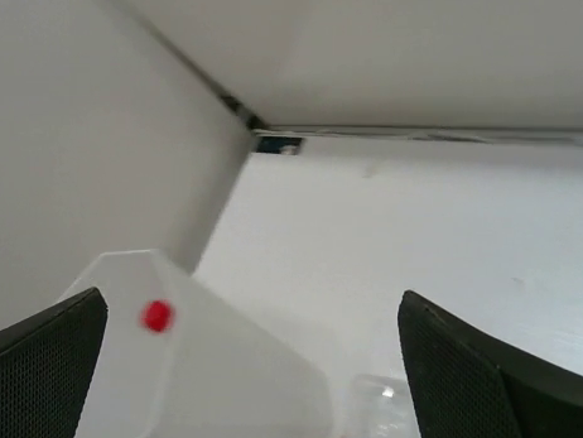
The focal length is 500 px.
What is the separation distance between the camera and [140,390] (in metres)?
0.548

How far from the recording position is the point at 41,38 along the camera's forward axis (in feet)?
2.123

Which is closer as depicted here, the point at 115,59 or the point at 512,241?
the point at 512,241

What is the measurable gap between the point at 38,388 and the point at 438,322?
0.301 feet

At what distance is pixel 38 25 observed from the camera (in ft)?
2.106

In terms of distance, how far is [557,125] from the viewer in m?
0.583

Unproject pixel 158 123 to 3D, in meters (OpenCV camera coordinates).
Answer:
(-0.217, -0.155, 0.804)

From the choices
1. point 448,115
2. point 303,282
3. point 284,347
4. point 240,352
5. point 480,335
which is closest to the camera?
point 480,335

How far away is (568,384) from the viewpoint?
0.081 m

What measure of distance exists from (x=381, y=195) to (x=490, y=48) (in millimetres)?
241

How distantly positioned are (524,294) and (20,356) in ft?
1.723

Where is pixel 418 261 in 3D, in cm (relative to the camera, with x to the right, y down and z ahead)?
(15.5, 5.3, 61.3)

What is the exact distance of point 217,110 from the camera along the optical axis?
2.921 feet

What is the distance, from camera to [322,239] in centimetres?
71.7

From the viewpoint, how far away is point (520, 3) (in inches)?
17.44

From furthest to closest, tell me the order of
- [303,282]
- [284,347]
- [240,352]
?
[303,282] → [284,347] → [240,352]

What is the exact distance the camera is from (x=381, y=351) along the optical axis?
585 millimetres

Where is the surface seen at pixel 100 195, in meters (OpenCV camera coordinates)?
(-0.294, -0.036, 0.749)

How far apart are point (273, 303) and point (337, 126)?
11.94 inches

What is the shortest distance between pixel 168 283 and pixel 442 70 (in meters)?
0.387

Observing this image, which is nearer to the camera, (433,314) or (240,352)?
(433,314)

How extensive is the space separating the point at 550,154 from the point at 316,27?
309 mm

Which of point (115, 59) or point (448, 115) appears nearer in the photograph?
point (448, 115)
